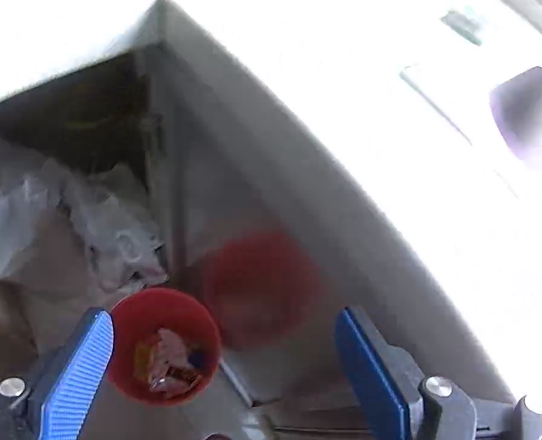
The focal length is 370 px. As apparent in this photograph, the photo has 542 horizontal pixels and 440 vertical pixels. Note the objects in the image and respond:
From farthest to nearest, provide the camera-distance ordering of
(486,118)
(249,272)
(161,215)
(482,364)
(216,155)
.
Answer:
(161,215) → (249,272) → (216,155) → (486,118) → (482,364)

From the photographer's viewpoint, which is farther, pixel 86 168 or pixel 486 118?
pixel 86 168

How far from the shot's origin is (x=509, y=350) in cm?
13.3

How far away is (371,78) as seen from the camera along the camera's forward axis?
0.21 meters

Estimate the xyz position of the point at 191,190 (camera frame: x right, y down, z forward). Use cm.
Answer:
(-9.4, -3.5, 42.9)

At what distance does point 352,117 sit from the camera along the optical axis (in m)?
0.18

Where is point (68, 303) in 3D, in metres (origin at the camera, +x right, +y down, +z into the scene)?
(-0.422, 0.179, 0.679)

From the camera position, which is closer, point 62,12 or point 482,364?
point 482,364

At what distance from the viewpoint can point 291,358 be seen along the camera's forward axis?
42.8cm

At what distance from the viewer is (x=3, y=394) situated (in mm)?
59

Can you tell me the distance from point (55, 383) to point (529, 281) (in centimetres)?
20.3

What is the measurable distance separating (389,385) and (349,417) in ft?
1.17

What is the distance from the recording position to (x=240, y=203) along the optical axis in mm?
339

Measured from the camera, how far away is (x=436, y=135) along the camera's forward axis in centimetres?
19.4

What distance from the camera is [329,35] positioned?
0.23m

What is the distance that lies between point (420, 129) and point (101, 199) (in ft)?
1.73

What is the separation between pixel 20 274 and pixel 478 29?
696mm

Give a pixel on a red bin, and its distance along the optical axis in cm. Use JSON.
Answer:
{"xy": [164, 353], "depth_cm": 73.6}
